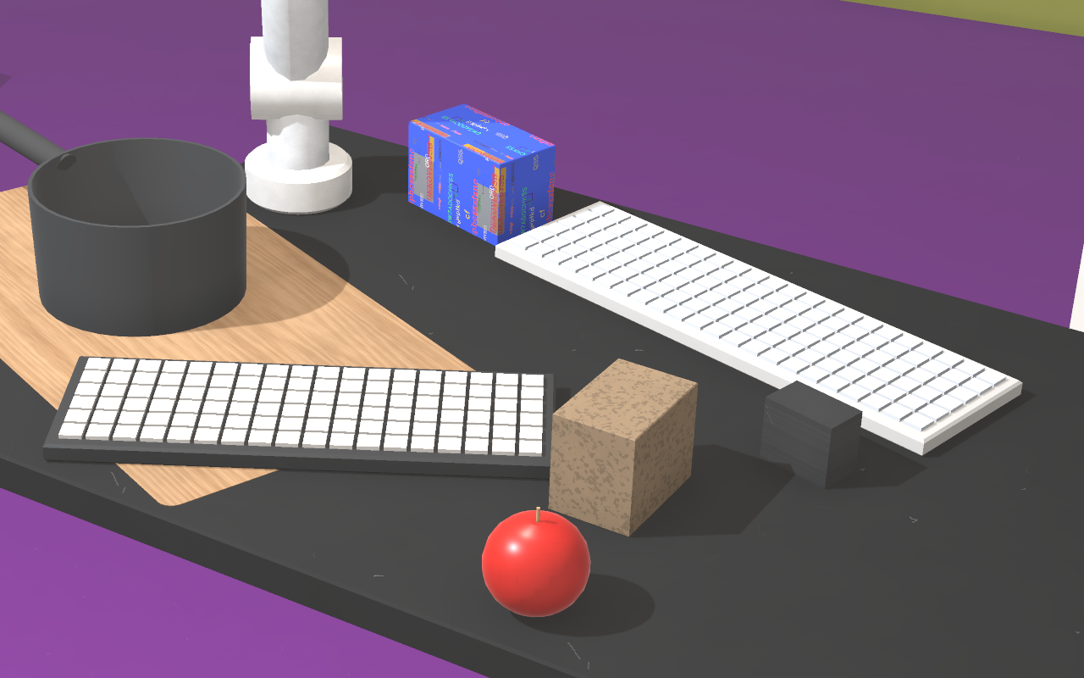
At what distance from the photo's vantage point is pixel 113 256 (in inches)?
65.87

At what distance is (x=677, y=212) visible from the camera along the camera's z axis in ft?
12.63

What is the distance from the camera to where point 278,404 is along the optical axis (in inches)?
62.70

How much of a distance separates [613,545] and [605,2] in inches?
134.12

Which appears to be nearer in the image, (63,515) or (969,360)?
(969,360)

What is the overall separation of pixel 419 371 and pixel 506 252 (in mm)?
222

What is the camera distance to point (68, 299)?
1708 mm

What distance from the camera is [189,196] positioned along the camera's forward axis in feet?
5.99

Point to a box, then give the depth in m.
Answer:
(622, 446), 1.460 m

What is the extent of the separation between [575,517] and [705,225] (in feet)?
7.67

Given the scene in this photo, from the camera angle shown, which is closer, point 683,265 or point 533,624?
point 533,624

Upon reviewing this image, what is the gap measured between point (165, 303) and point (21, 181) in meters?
2.26

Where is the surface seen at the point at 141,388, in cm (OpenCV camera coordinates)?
(-29.2, 3.6, 160.6)

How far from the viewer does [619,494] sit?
58.19 inches

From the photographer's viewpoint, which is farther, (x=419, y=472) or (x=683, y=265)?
(x=683, y=265)

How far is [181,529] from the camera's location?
1485mm

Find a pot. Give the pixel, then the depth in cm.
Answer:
(135, 259), 167.5 cm

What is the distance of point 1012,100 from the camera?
4363mm

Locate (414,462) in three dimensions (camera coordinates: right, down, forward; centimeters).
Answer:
(-8.9, 8.6, 154.1)
